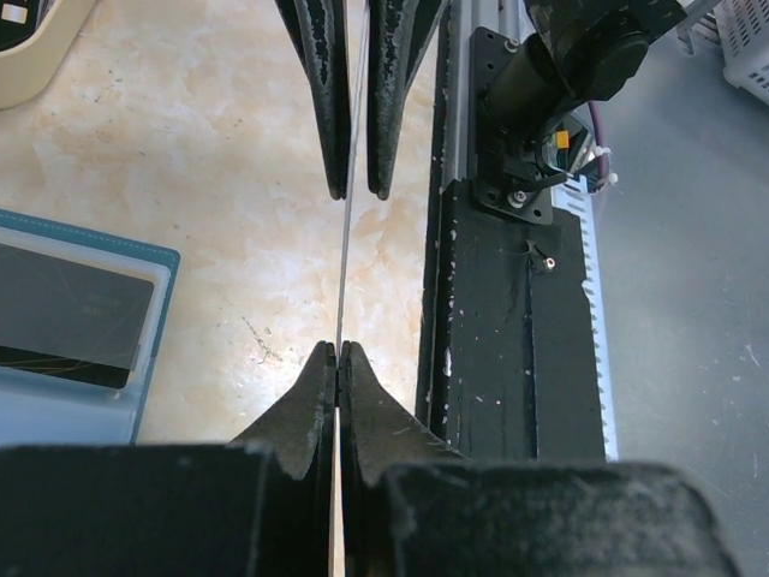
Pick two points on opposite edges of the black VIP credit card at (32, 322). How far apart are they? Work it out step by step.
Actual size ≈ 5.3 cm
Endpoints: (21, 370), (49, 256)
Size in pixels = √((49 − 21)² + (370 − 256)²) = 117 px
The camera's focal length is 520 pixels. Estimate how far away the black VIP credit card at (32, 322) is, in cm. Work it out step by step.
Depth = focal length × actual size / size in pixels = 520 × 5.3 / 117 = 23.6 cm
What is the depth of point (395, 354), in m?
0.310
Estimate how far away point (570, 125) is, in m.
0.428
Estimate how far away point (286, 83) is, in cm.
36.5
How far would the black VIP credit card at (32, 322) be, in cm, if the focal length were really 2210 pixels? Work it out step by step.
Depth = focal length × actual size / size in pixels = 2210 × 5.3 / 117 = 100.1 cm
